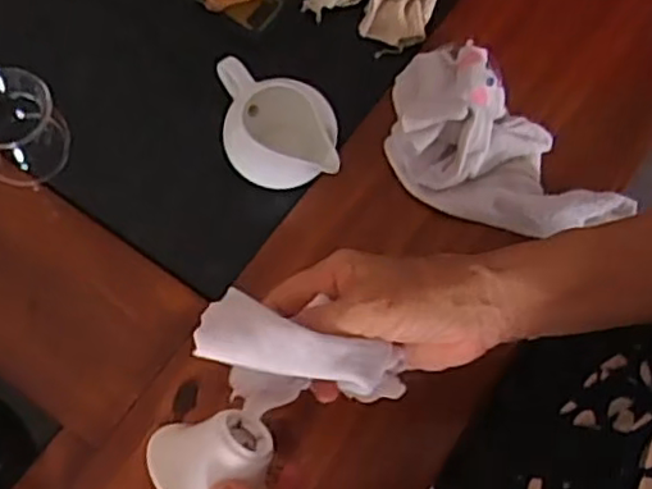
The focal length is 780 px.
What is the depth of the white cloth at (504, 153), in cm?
55.9
